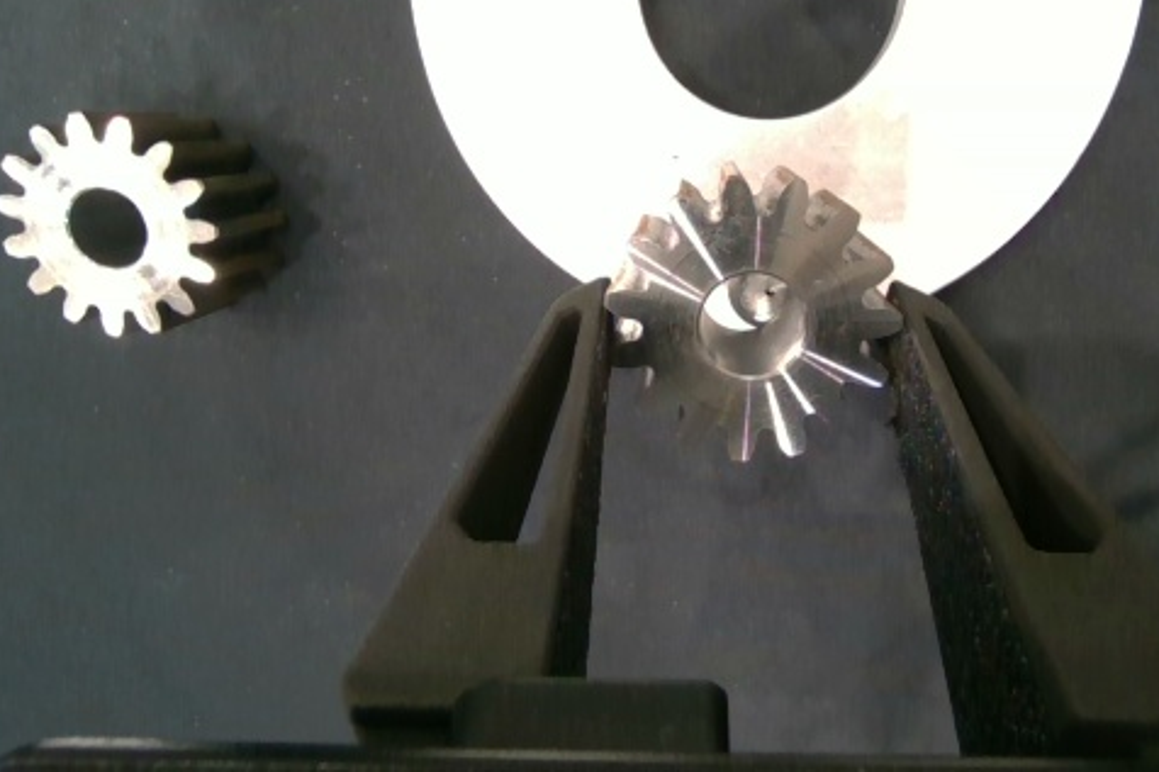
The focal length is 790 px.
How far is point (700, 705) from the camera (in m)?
0.061
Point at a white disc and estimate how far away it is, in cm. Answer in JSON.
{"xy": [948, 147], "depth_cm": 15.7}
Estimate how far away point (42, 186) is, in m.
0.144
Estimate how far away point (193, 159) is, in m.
0.150
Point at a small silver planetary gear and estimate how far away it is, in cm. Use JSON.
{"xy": [147, 213], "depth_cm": 14.5}
